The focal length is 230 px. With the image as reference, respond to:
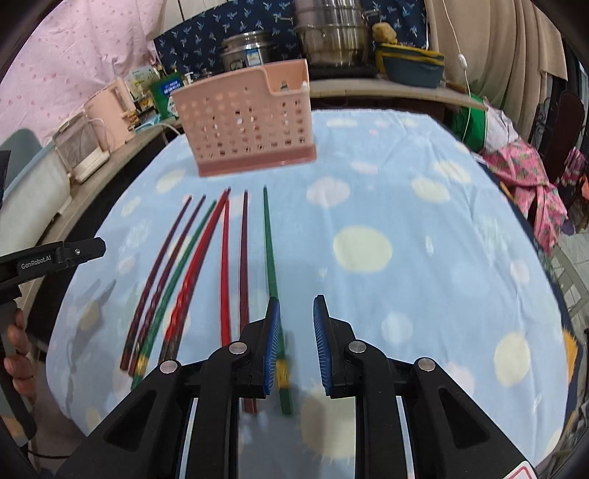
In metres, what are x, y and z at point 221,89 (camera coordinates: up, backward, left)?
(0.194, -0.221, 0.092)

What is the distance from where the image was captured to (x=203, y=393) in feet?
0.18

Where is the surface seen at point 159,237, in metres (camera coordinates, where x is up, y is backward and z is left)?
(0.012, -0.249, 0.170)

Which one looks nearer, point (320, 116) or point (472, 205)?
point (472, 205)

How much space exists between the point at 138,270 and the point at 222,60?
3.078 feet

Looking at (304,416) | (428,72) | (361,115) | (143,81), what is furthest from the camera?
(143,81)

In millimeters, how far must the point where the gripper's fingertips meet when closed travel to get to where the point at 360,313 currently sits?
56

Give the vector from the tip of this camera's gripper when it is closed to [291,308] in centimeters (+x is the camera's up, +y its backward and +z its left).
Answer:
(-1.0, -4.2, 0.4)

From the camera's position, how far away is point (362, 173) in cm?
26.1

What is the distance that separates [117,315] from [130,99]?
2.429 feet

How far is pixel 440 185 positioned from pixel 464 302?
0.15 metres

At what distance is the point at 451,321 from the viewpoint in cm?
13.8

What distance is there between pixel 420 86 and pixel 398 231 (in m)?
0.69

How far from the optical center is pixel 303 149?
295mm

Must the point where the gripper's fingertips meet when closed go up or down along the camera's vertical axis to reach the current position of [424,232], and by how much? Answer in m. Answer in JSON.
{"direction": "up", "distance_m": 0.051}

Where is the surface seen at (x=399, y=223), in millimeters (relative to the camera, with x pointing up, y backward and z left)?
(24, -205, -100)

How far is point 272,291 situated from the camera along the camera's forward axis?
0.18 meters

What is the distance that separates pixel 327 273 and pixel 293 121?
7.94 inches

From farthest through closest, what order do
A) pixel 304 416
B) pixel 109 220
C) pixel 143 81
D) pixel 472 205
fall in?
1. pixel 143 81
2. pixel 109 220
3. pixel 472 205
4. pixel 304 416

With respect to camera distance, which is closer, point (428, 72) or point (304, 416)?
point (304, 416)

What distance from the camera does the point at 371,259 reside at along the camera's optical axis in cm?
18.6

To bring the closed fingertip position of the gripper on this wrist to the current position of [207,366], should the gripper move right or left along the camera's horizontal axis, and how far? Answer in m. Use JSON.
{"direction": "left", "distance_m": 0.031}

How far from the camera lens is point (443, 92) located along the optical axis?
0.50m

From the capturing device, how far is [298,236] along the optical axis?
0.703 feet

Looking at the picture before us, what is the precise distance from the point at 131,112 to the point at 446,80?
1.17m

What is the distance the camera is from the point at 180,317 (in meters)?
0.18
